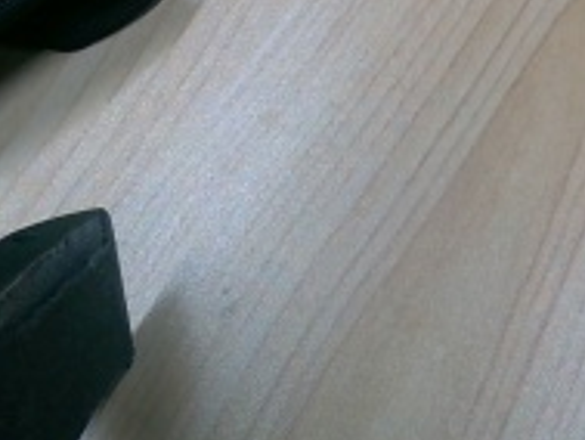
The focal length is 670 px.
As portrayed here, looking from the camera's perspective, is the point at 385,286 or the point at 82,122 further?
the point at 82,122

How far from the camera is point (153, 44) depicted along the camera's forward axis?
124 millimetres

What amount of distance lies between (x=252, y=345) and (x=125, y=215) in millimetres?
30

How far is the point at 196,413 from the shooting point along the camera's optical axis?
95 mm

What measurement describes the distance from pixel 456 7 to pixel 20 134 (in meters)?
0.077

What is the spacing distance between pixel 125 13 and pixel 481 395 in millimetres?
89

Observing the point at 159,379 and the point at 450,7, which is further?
the point at 450,7

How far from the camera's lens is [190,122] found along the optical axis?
0.116 m

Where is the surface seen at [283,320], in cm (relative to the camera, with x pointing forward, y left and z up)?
(9.9, 0.1, -1.5)

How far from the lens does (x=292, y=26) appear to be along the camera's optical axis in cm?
12.2

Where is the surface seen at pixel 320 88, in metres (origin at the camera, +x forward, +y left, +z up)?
(0.115, -0.005, 0.022)

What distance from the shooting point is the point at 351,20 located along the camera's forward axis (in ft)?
0.395

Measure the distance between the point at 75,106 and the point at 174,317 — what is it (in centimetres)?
4.2

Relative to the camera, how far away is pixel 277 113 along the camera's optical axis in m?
0.114

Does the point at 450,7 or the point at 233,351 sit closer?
the point at 233,351

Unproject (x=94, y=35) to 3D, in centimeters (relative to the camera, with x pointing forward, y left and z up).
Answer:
(12.5, 3.4, 3.2)

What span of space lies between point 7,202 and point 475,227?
73 millimetres

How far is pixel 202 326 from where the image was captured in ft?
0.330

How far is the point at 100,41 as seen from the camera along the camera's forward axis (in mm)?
126

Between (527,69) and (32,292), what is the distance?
83 mm

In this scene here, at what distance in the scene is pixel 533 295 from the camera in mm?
95
